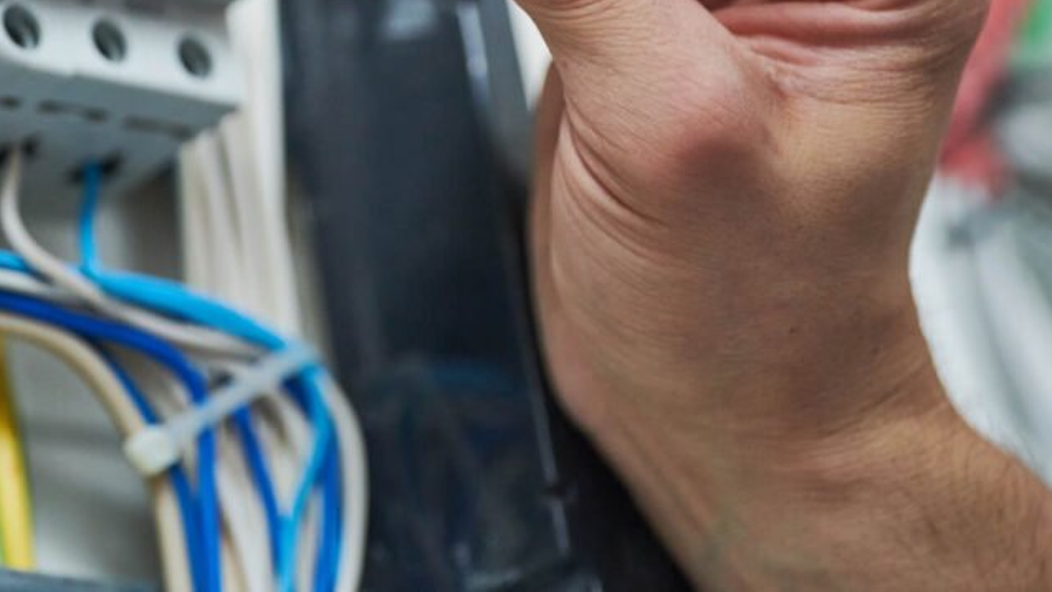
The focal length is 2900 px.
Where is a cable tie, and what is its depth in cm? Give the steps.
Pixel: (215, 409)
Opposite edges: (131, 463), (311, 349)
Apparent size = √((311 − 131)² + (463 − 349)²) = 213 px
Physical size ≈ 4.4 cm
Distance from the camera = focal length × physical size ÷ apparent size = 2900 × 4.4 ÷ 213 = 59.9 cm
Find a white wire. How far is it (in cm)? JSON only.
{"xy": [91, 290], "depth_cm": 58.3}
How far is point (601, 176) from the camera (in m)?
0.551
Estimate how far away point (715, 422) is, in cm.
57.6
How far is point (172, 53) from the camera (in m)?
0.599
